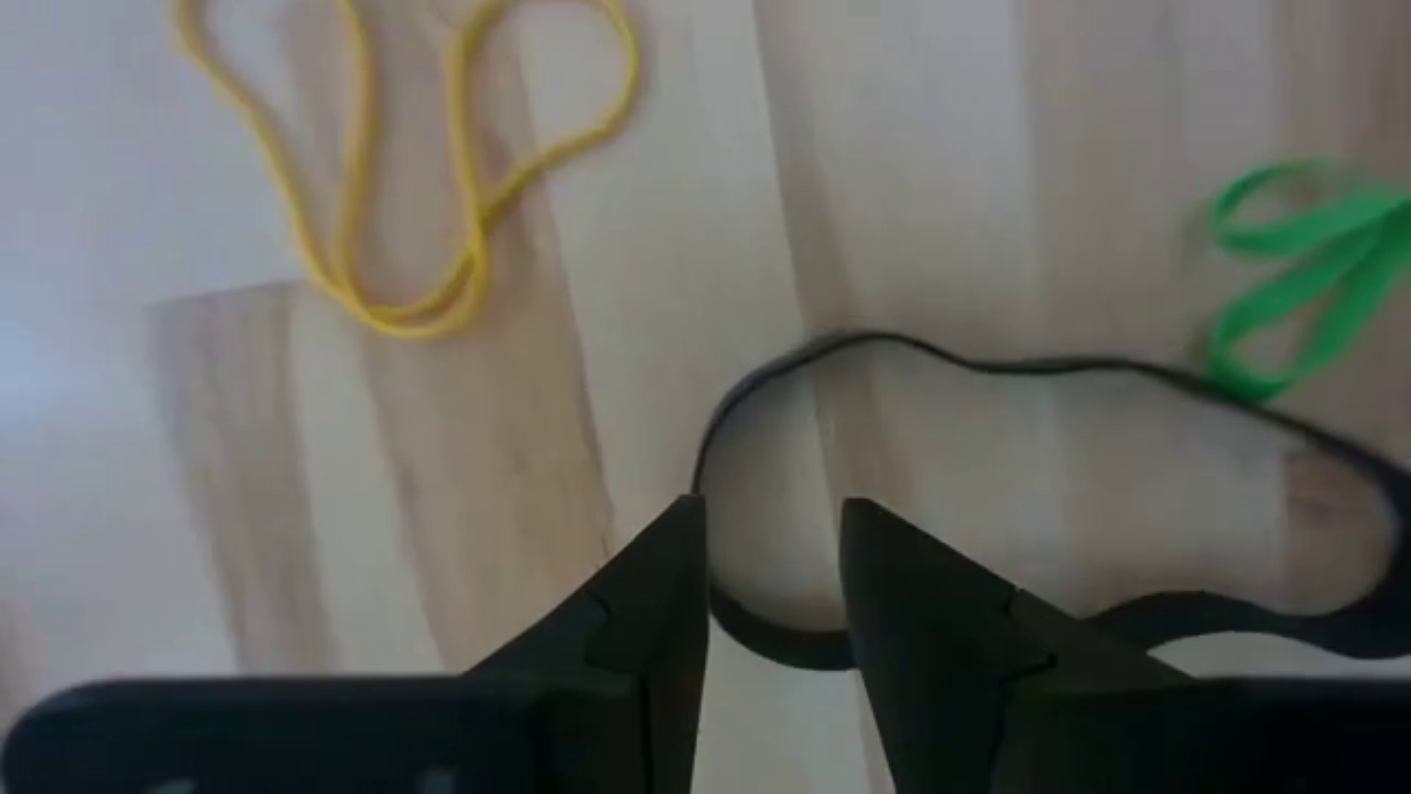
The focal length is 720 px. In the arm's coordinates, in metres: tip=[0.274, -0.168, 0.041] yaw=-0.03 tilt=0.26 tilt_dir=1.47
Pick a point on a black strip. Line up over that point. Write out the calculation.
Black strip: pixel (1363, 629)
Going straight down, the gripper lands at: (759, 483)
Gap right in the picture ≈ 0.124 m
Gap up in the picture ≈ -0.031 m
Picture right, in the arm's axes = (cos(yaw), sin(yaw)) = (cos(-0.03), sin(-0.03)) = (1.000, -0.030)
Picture up, in the arm's axes = (-sin(yaw), cos(yaw)) = (0.030, 1.000)
Move = gap right · picture right + gap up · picture up = 0.124 · (1.000, -0.030) + (-0.031) · (0.030, 1.000) = (0.123, -0.035) m
New position = tip + move = (0.274, -0.168) + (0.123, -0.035) = (0.397, -0.203) m
Distance to move = √(0.123² + (-0.035)²) = 0.128 m
Lined up already (within 0.02 m)? 0.128 ≥ 0.02, so no
